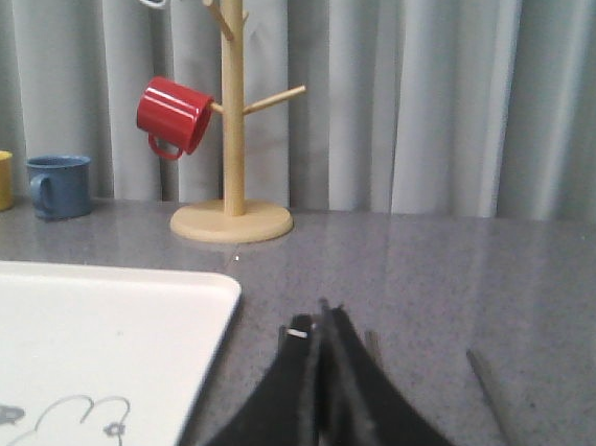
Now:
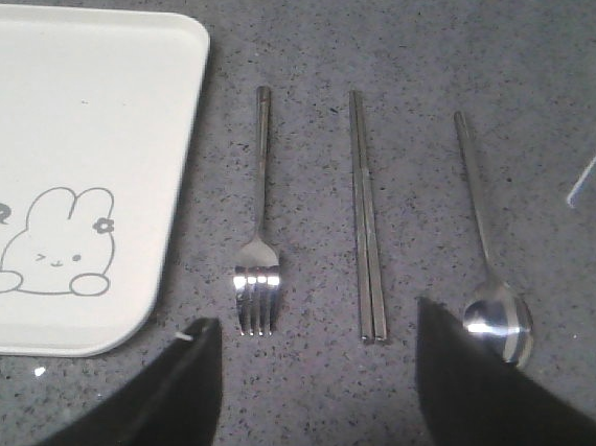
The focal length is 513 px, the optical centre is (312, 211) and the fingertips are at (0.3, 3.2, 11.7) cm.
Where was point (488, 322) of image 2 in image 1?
out of view
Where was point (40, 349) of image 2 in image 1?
out of view
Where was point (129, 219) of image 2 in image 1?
[141, 425]
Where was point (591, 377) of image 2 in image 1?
out of view
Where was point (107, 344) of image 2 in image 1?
out of view
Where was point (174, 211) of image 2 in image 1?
[187, 419]
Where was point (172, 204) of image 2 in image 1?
[186, 412]
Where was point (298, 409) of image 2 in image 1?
out of view
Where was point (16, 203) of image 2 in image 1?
[32, 407]
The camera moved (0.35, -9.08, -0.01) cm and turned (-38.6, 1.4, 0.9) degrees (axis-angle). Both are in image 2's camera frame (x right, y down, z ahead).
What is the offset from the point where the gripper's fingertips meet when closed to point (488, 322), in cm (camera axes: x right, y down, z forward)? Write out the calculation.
Match in image 1: out of view, so can't triangulate
Depth ≈ 27.5 cm
Right of the camera = (x - centre x) × depth / focal length = (488 - 312) × 27.5 / 513 = 9.4 cm
Down from the camera = (y - centre y) × depth / focal length = (322 - 211) × 27.5 / 513 = 6.0 cm
From the fingertips = (right, down, depth) - fingertips = (9.4, 6.0, 27.5) - (0.3, 3.2, 11.7) = (9.1, 2.8, 15.8) cm
Between the fingers? no
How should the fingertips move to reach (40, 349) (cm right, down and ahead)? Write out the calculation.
Match in image 1: out of view, so can't triangulate
Depth ≈ 25.0 cm
Right of the camera ≈ -13.1 cm
Down from the camera ≈ 6.6 cm
From the fingertips = (right, down, depth) - fingertips = (-13.1, 6.6, 25.0) - (0.3, 3.2, 11.7) = (-13.4, 3.4, 13.3) cm
Between the fingers? no
